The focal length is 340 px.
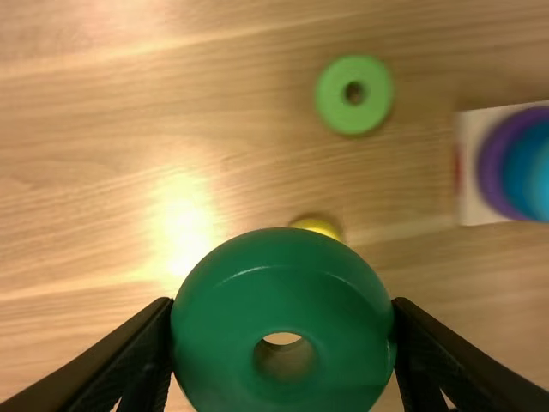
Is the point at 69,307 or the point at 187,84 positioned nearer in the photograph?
the point at 187,84

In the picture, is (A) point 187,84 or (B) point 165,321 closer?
(B) point 165,321

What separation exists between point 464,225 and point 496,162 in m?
0.071

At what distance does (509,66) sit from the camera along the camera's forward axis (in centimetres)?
24.1

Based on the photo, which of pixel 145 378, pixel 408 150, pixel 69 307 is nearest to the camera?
pixel 145 378

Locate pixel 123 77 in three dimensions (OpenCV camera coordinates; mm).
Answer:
(-108, -89, 234)

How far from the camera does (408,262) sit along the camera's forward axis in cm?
27.5

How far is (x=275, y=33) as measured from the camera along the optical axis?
230mm

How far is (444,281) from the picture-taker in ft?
0.918

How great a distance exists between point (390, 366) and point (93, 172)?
0.802ft

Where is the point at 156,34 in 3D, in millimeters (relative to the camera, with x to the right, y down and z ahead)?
(-83, -116, 228)

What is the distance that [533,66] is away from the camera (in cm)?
24.2

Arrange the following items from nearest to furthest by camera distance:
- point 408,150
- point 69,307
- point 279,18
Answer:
point 279,18 → point 408,150 → point 69,307

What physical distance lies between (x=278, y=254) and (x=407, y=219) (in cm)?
21.5

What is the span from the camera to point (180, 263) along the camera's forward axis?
268mm

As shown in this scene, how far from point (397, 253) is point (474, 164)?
0.290ft

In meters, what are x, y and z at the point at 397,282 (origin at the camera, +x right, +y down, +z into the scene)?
(0.100, 0.065, 0.278)

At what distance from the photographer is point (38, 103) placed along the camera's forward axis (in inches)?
9.30

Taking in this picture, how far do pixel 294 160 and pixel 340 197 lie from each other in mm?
46

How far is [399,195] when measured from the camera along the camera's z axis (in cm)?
26.1

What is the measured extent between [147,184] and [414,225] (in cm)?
21.0

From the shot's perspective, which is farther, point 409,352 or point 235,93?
point 235,93

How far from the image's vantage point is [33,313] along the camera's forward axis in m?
0.274
